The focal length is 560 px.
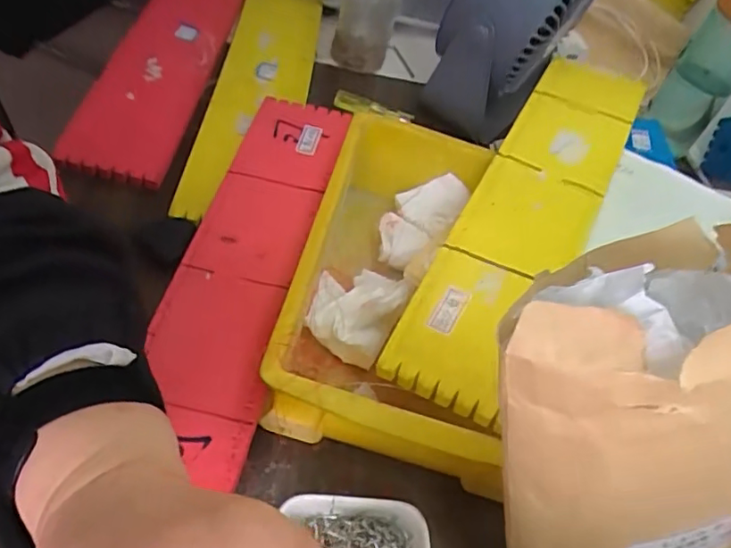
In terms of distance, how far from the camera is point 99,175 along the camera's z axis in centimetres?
41.7

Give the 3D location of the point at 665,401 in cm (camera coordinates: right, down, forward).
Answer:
(8.9, 3.8, 17.1)

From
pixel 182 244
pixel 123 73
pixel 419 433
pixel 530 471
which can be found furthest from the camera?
pixel 123 73

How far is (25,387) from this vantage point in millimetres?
229

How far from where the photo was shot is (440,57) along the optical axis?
1.770ft

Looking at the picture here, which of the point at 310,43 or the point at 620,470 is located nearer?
the point at 620,470

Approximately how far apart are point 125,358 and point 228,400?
8.6 centimetres

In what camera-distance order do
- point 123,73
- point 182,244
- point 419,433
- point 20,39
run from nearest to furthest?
point 419,433 < point 182,244 < point 123,73 < point 20,39

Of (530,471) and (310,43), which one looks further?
(310,43)

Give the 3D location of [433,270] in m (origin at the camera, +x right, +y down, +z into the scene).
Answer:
(0.043, -0.002, 0.360)

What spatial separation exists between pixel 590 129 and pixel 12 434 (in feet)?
1.362

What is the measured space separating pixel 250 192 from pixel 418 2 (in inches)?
11.73

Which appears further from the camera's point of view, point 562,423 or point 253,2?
point 253,2

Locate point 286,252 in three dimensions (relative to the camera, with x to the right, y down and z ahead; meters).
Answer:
(-0.055, -0.015, 0.388)

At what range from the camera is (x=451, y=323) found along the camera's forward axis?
13.11 inches

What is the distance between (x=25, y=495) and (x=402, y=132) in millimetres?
331

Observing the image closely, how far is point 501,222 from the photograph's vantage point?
15.54 inches

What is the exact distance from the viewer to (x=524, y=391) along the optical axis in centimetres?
19.1

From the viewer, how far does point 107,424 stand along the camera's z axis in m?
0.227

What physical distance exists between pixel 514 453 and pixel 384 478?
0.156 meters

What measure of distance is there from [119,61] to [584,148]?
0.425 meters

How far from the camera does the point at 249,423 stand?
316 millimetres

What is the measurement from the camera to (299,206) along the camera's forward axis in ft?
1.376
